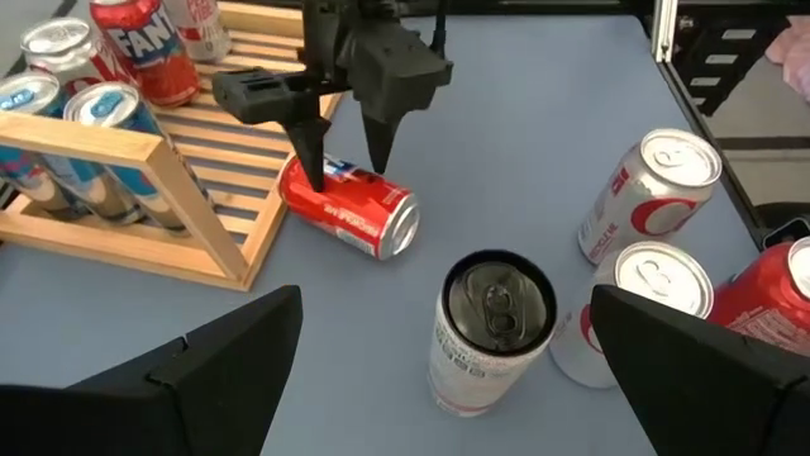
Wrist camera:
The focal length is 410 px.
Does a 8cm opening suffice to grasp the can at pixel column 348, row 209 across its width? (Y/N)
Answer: Y
